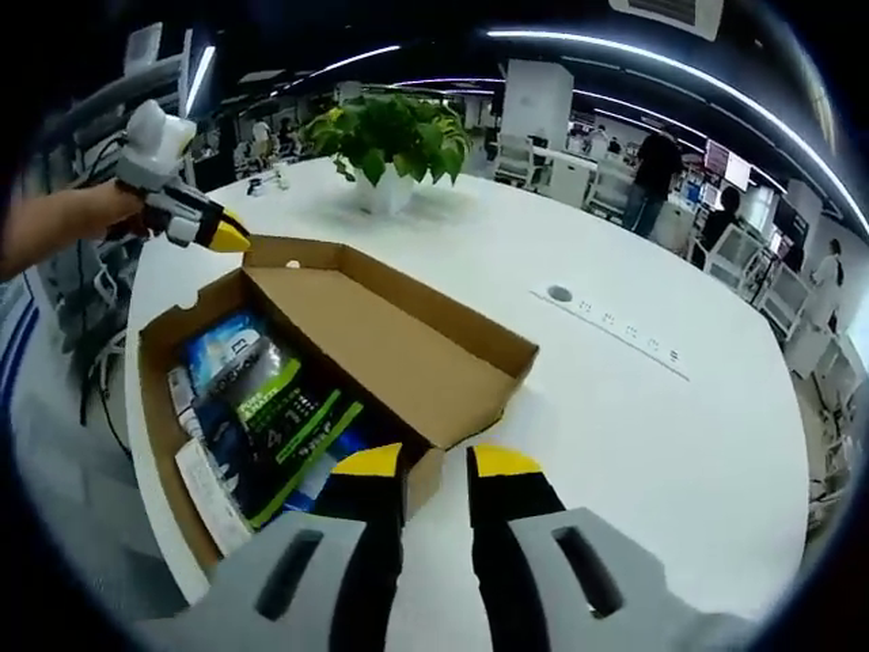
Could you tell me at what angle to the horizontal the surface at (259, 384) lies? 9 degrees
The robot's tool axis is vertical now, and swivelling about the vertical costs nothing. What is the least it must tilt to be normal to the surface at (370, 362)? 31 degrees
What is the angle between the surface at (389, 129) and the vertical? 3 degrees
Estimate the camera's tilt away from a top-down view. 48 degrees
